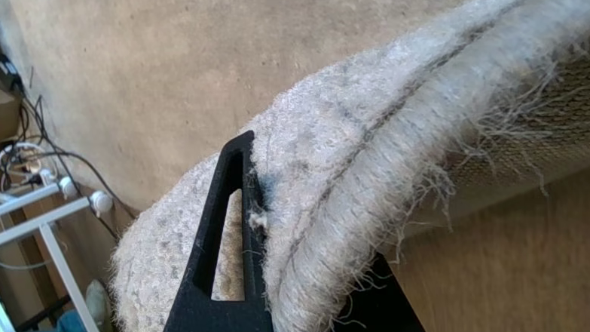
Operator: how far between the spot at pixel 109,67 and the floor @ 576,288
Reply in plain English.
Robot: In the real scene, the spot at pixel 109,67 and the floor @ 576,288 are separated by 73.4 cm, point to point.
Operator: how far between the spot at pixel 133,109 and the spot at pixel 457,291
Reply in plain English.
Robot: In the real scene, the spot at pixel 133,109 and the spot at pixel 457,291 are separated by 58.1 cm, point to point.
Operator: how far between the spot at pixel 162,53 and the spot at pixel 322,39
Reply in plain English.
Robot: In the real scene, the spot at pixel 162,53 and the spot at pixel 322,39 are separated by 30.5 cm, point to point.
Operator: how far between the spot at pixel 184,61 and the spot at pixel 41,278
Reply in plain English.
Robot: In the real scene, the spot at pixel 184,61 and the spot at pixel 41,278 are separated by 164.9 cm, point to point.
Operator: Distance of the spot at pixel 109,67 from the lens? Reply in plain English.
Robot: From the lens, the spot at pixel 109,67 is about 81.6 cm away.
Operator: Would the spot at pixel 184,61 be farther from the viewpoint than the spot at pixel 322,39?
Robot: Yes.
Operator: Does the spot at pixel 133,109 appear deeper in the image than the floor @ 576,288?
Robot: Yes.
